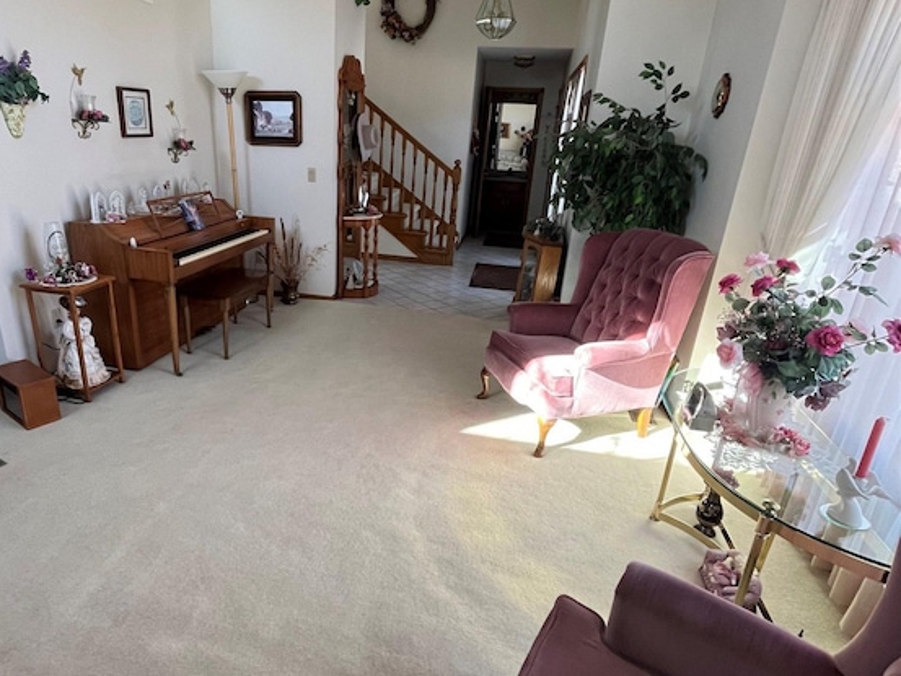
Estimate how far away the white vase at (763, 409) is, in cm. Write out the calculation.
Endpoints: (777, 382), (743, 436)
Real span: about 20.2 cm
Span in pixels = sqrt((777 - 743)^2 + (436 - 382)^2) = 64 px
Focal length: about 570 px
Distance = focal length * real span / span in pixels = 570 * 20.2 / 64 = 179.9 cm
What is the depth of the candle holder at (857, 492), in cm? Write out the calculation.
Endpoints: (870, 474), (838, 528)
Real span: about 18.1 cm
Span in pixels = sqrt((870 - 838)^2 + (528 - 474)^2) = 63 px
Distance = focal length * real span / span in pixels = 570 * 18.1 / 63 = 163.8 cm
